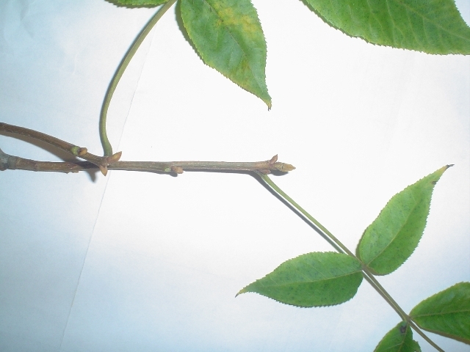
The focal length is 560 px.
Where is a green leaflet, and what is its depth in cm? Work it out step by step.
Position in the image: (311, 280)
Endpoints: (236, 295), (361, 274)
Span in the image = √((361 - 236)² + (295 - 274)²) = 127 px
Actual span ≈ 6.4 cm
Depth = focal length · actual span / span in the image = 560 · 6.4 / 127 = 28.2 cm
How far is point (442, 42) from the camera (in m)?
0.275
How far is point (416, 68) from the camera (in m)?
0.324
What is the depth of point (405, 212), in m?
0.283
